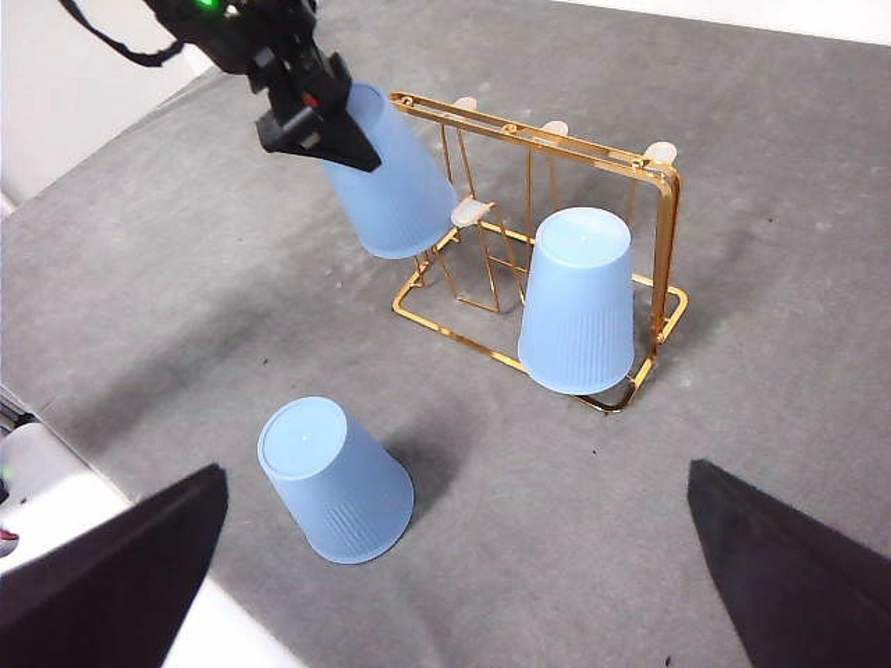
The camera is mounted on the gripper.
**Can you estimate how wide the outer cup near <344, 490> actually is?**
6.7 centimeters wide.

